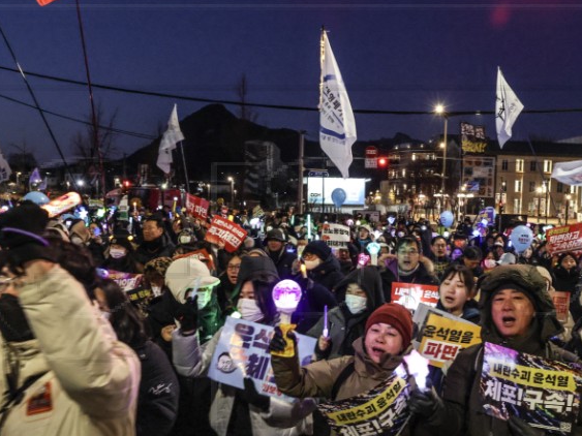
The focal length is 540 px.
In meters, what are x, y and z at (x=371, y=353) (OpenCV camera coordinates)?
(0.44, 0.73, 2.91)

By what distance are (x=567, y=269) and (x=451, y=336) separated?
719cm

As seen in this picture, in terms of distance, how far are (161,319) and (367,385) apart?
1.88 metres

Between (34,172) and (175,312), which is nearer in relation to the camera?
(175,312)

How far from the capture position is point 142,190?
35413mm

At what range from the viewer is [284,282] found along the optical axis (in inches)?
142

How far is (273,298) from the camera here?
3.79m

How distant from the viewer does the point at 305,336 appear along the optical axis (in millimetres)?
3686

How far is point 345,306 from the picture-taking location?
4982mm

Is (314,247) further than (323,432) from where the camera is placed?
Yes

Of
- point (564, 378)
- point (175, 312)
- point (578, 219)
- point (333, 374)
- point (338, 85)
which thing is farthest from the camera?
point (578, 219)

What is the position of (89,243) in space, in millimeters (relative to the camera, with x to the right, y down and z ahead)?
(-3307, 416, 8988)

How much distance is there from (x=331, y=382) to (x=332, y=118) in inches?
330

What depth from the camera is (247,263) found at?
160 inches

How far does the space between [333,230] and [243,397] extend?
7.00 m

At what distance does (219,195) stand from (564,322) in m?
71.8

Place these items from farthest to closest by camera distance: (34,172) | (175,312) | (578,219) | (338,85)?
(578,219), (34,172), (338,85), (175,312)

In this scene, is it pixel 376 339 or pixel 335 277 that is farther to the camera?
pixel 335 277

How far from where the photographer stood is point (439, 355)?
12.7 feet

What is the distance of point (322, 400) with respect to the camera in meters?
2.88

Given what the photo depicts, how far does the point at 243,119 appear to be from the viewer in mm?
49276

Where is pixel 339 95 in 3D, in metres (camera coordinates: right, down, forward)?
(0.97, -2.43, 10.70)

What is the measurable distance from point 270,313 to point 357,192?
5809 centimetres
